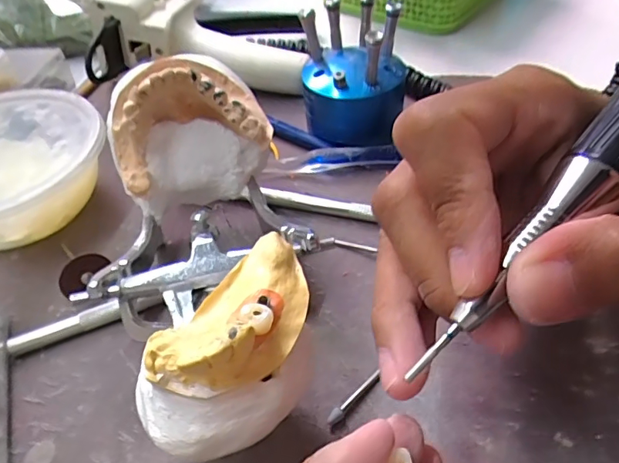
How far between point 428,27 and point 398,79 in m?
0.143

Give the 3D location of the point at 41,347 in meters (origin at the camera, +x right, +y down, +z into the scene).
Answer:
(-0.112, 0.049, 0.214)

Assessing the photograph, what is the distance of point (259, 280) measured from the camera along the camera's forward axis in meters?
0.152

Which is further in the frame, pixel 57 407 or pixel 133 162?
pixel 133 162

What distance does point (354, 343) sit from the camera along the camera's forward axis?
0.206m

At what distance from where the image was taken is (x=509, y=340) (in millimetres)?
124

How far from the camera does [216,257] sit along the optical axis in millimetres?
199

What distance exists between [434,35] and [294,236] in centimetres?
26.4

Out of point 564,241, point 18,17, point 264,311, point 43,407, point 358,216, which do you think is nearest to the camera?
point 564,241

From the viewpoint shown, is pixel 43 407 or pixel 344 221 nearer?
pixel 43 407

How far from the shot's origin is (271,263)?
0.155 metres

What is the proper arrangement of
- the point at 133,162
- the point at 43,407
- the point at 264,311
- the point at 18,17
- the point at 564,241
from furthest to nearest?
the point at 18,17 → the point at 133,162 → the point at 43,407 → the point at 264,311 → the point at 564,241

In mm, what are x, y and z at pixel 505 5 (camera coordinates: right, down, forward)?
(175, -202, 442)

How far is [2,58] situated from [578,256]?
33.8 cm

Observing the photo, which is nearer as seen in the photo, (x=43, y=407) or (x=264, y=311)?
(x=264, y=311)

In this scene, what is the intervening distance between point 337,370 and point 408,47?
0.956ft

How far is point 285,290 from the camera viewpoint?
0.152m

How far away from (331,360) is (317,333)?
14mm

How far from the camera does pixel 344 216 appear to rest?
0.254m

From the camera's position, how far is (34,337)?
212 millimetres

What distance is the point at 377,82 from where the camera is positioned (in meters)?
0.268

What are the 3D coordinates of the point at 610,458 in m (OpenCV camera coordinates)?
(0.102, 0.077, 0.169)

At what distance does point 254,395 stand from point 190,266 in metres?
0.074
